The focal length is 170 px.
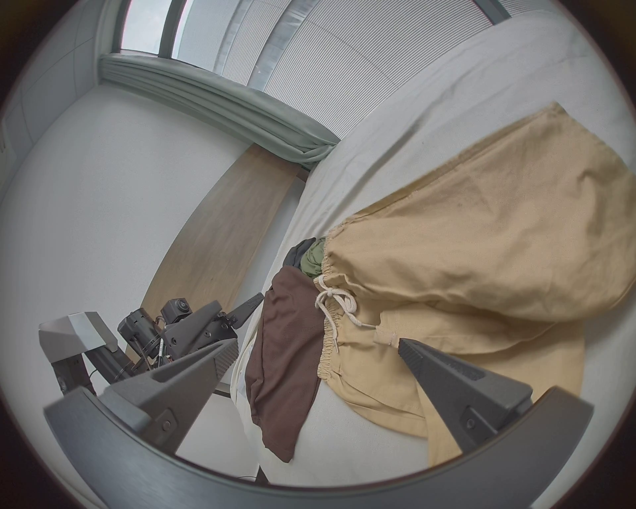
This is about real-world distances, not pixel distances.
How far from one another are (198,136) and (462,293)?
4.885 feet

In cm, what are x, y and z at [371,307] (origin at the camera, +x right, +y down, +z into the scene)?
(7.1, 6.9, 21.5)

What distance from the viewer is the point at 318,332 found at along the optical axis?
0.894ft

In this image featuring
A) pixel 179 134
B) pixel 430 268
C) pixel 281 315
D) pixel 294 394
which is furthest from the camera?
pixel 179 134

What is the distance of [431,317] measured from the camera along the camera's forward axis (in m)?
0.122

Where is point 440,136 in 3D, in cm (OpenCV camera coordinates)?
(23.7, -22.9, 24.4)

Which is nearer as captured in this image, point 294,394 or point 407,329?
point 407,329

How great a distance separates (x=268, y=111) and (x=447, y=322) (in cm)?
125.1

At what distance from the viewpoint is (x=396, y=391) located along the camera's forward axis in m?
0.139

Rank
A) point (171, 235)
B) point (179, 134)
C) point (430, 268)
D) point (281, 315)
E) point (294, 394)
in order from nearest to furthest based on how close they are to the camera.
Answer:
point (430, 268) < point (294, 394) < point (281, 315) < point (171, 235) < point (179, 134)

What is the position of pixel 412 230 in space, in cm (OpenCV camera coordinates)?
(11.2, -2.9, 18.6)

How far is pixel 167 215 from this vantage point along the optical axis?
0.693 meters

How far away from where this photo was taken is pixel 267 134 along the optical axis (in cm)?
93.3

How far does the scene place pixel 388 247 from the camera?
183mm

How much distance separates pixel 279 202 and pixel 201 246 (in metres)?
0.516

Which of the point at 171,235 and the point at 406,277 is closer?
the point at 406,277

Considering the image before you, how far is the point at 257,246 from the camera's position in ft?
2.858

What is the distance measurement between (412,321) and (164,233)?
1.014 meters

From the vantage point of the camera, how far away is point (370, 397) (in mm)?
151

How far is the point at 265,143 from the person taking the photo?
0.986m

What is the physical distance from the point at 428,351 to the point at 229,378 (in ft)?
2.890

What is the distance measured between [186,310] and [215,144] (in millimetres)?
1242

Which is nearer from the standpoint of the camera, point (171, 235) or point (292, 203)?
point (171, 235)
